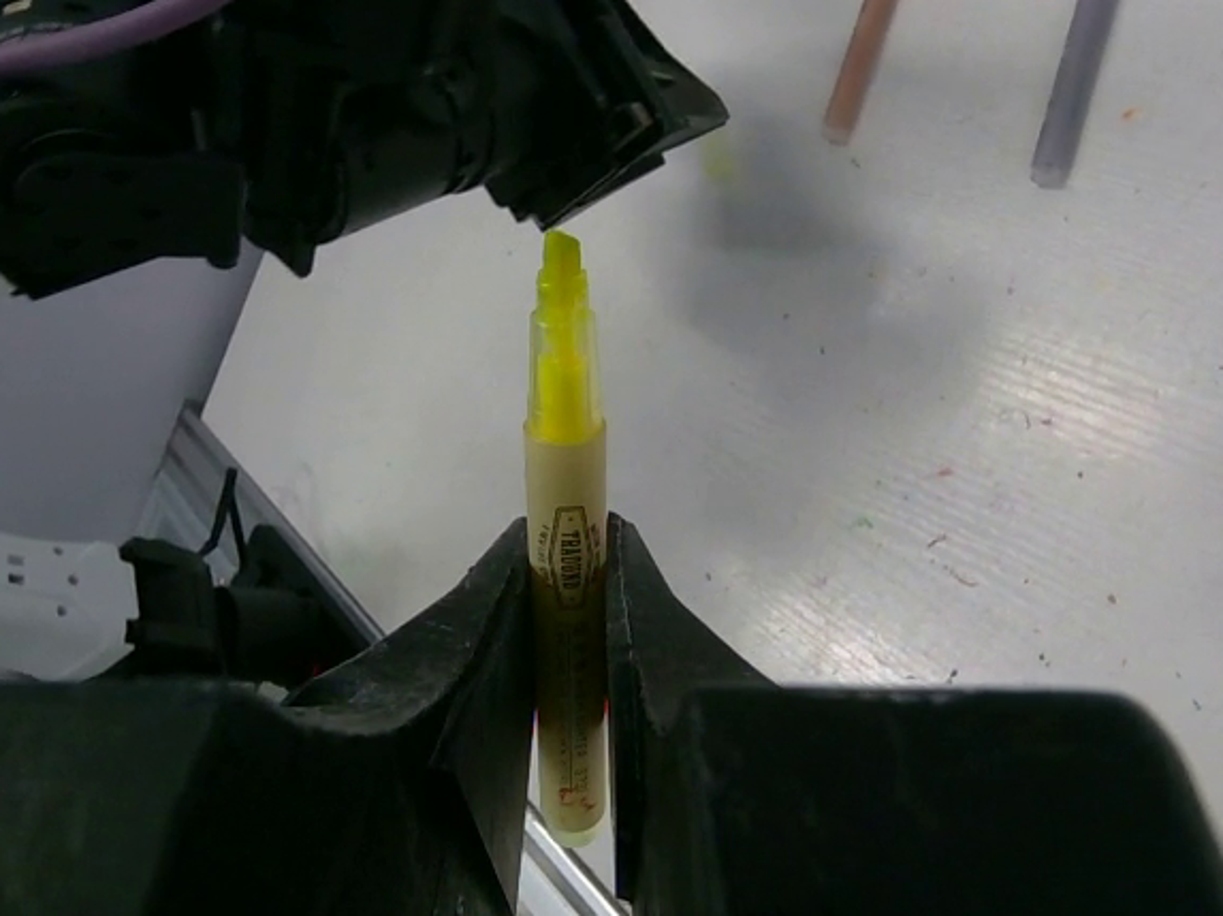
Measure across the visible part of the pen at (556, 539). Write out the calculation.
Real size: about 1.0 cm
Opposite edges: (528, 540), (603, 539)
Size in pixels = sqrt((603 - 528)^2 + (540 - 539)^2) = 75 px
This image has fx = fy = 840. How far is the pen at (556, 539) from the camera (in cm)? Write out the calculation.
Depth = focal length * real size / size in pixels = 840 * 1.0 / 75 = 11.2 cm
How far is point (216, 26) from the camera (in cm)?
21.2
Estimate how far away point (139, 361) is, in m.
0.714
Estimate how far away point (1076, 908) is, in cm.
3.0
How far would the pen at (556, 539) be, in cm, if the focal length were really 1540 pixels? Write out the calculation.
Depth = focal length * real size / size in pixels = 1540 * 1.0 / 75 = 20.5 cm
